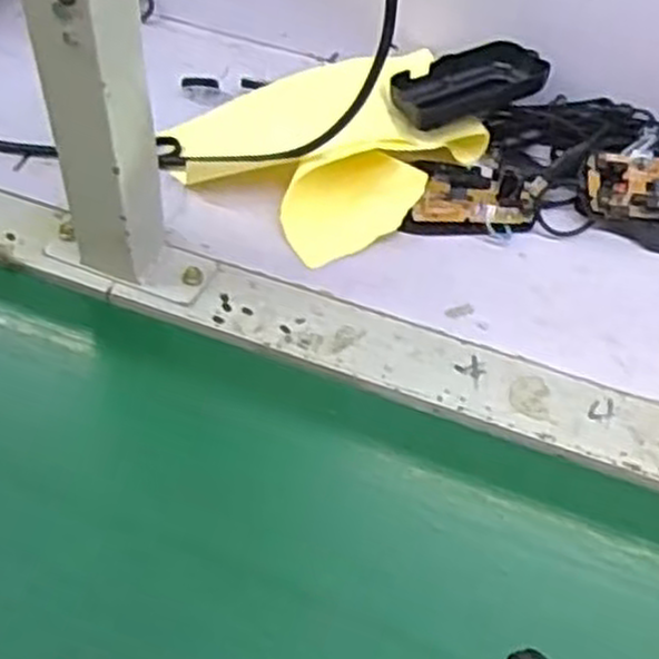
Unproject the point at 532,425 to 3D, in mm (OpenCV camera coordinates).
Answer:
(105, 50, 452)

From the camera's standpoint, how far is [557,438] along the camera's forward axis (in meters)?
0.447

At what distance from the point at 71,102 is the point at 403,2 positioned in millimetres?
304

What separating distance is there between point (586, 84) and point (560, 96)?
2.6 cm

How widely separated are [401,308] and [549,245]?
0.371ft

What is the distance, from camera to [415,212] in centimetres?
55.1

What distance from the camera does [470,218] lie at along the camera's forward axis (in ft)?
1.810

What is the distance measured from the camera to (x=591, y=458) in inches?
17.35

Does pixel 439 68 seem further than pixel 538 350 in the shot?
Yes

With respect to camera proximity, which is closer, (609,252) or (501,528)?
(501,528)

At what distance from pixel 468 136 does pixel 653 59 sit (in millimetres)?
145

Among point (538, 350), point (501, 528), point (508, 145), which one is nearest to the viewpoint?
point (501, 528)

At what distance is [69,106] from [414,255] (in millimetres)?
220

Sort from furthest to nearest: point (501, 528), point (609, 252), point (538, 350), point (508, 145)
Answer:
point (508, 145) > point (609, 252) > point (538, 350) > point (501, 528)

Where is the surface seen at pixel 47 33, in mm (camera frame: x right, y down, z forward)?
(-125, -131, 394)

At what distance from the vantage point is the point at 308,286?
51.5 centimetres

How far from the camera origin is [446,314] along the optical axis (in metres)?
0.503

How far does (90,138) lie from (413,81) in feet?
0.807

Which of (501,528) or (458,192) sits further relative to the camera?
(458,192)

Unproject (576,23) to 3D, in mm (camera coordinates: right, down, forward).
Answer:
(165, -205, 590)

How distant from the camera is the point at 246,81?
2.069 ft

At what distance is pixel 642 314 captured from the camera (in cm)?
50.6

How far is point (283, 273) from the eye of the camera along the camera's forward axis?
52.3 centimetres
